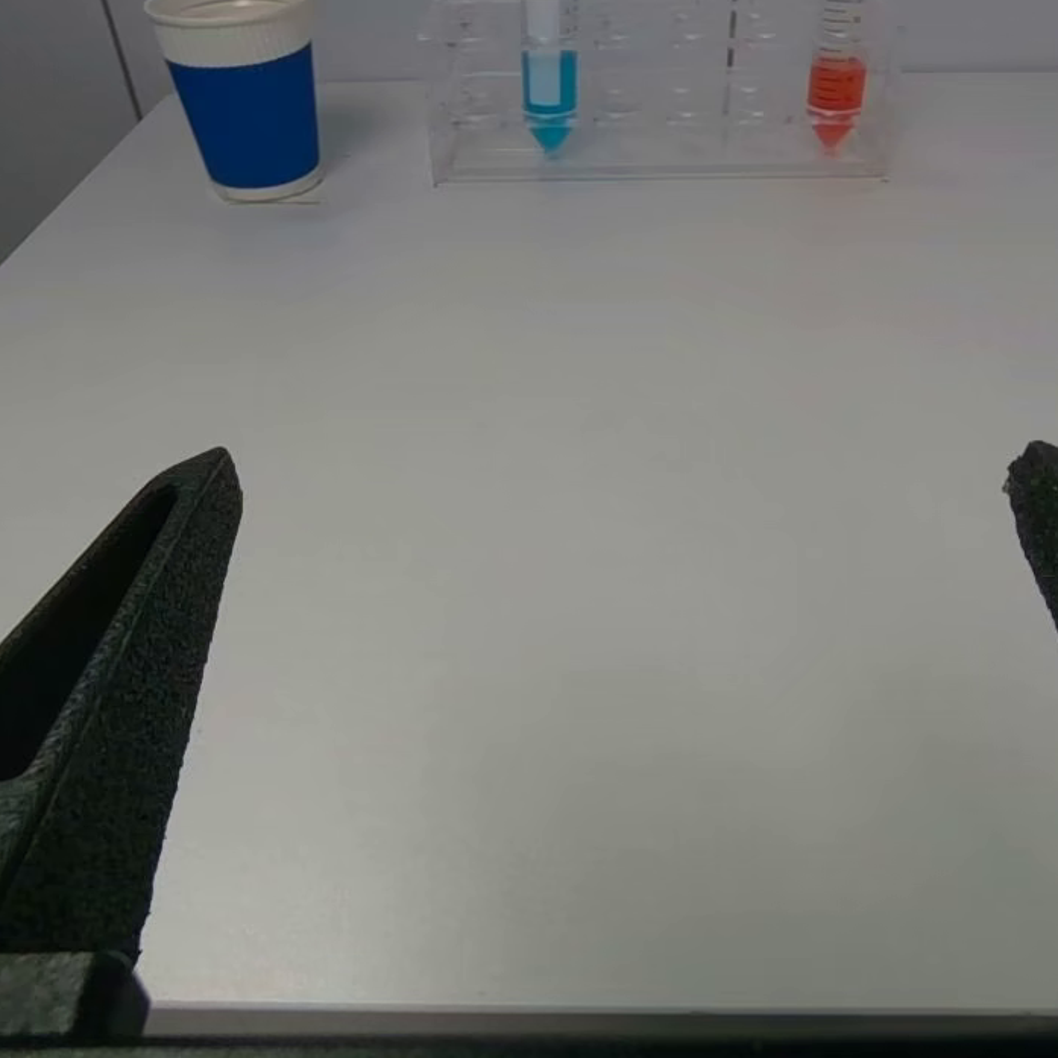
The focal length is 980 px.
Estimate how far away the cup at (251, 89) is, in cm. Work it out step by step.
Physical size ≈ 6.4 cm
Edges: (179, 93), (313, 86)
Size in pixels = √((313 − 179)² + (93 − 86)²) = 134 px
Depth = focal length × physical size / size in pixels = 980 × 6.4 / 134 = 46.8 cm
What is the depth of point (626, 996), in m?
0.208
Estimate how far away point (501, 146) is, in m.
0.534
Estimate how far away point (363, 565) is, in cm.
30.8
